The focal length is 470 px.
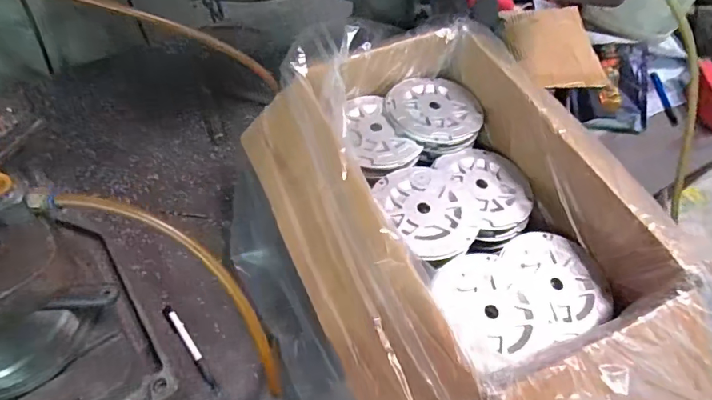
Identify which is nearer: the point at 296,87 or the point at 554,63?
the point at 296,87

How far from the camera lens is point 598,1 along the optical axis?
611 millimetres

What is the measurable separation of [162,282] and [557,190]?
55.6cm

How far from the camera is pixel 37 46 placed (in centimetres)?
97.5

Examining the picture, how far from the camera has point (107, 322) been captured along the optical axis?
58.0 centimetres

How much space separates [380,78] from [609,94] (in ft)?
1.511

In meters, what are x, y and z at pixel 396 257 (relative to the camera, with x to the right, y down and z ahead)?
(0.040, 0.057, 0.465)

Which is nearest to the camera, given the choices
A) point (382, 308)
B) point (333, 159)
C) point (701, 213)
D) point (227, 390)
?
point (382, 308)

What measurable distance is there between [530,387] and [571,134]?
12.30 inches

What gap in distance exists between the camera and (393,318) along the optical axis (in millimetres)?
454

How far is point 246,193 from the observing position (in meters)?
0.636

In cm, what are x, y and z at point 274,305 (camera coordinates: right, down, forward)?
(-10.3, 13.3, 59.4)

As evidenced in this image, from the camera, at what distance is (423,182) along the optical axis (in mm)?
606

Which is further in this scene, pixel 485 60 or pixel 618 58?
pixel 618 58

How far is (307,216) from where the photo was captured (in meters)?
0.544

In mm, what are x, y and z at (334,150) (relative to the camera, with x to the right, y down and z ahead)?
(-25, -57, 538)

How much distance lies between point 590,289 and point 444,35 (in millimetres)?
388

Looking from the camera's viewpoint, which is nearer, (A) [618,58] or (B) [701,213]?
(A) [618,58]

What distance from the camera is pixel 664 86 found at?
897 mm

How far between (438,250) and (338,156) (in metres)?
0.159

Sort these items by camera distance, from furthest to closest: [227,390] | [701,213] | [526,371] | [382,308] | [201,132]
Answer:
[701,213], [201,132], [227,390], [382,308], [526,371]

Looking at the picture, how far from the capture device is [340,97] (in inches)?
22.58

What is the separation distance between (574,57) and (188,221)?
0.710 metres
